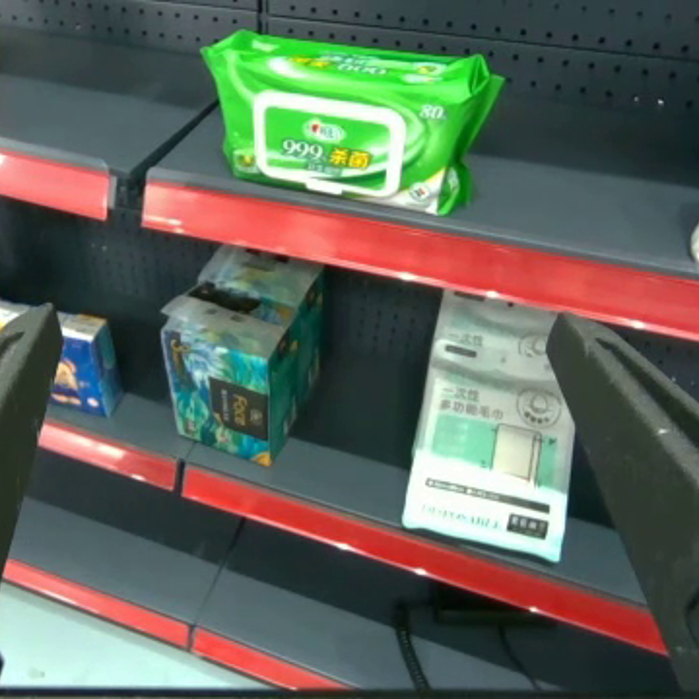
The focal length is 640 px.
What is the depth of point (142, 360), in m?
0.906
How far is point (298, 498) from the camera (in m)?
0.754
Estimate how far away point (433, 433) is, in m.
0.738
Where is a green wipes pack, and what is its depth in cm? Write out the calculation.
Pixel: (350, 119)
Edges: (221, 109), (474, 137)
Span in pixels = sqrt((474 - 221)**2 + (137 - 109)**2) = 255 px
True span ~ 18.7 cm
Distance = focal length * true span / span in pixels = 640 * 18.7 / 255 = 46.9 cm
